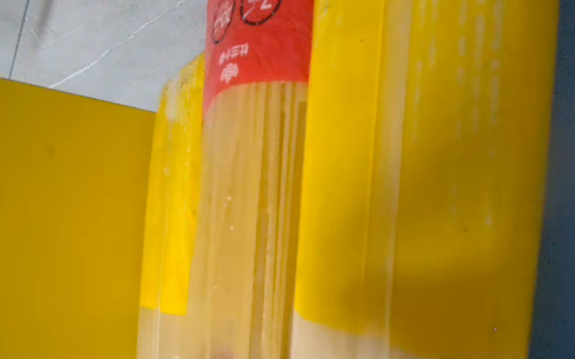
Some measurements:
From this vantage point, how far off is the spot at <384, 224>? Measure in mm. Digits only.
90
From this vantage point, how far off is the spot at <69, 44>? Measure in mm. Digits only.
491
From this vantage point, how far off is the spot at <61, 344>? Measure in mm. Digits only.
242
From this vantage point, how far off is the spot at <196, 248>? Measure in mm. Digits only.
180
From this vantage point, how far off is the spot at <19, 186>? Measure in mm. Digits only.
246
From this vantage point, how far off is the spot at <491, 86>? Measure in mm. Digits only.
76
